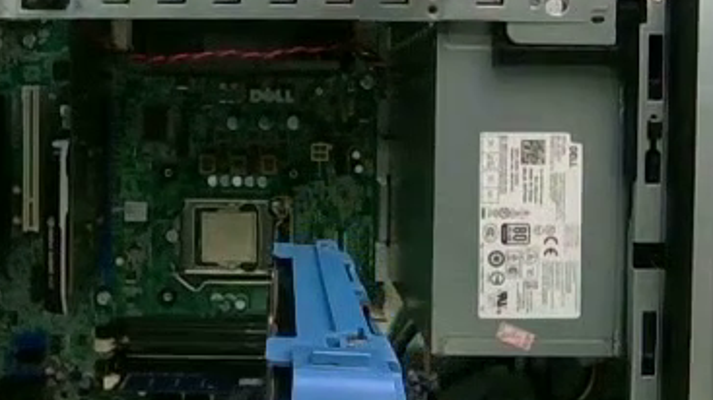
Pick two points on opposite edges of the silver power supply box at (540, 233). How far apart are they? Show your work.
Physical size ≈ 13.6 cm
Opposite edges: (540, 26), (540, 354)
Size in the image = 354 - 26 = 328 px
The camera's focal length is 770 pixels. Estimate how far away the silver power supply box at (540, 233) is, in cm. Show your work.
Depth = focal length × physical size / size in the image = 770 × 13.6 / 328 = 31.9 cm
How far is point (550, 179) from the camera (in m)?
0.32
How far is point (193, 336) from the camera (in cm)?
45.7
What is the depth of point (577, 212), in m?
0.32
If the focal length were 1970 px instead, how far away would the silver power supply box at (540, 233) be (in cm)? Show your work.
Depth = focal length × physical size / size in the image = 1970 × 13.6 / 328 = 81.7 cm
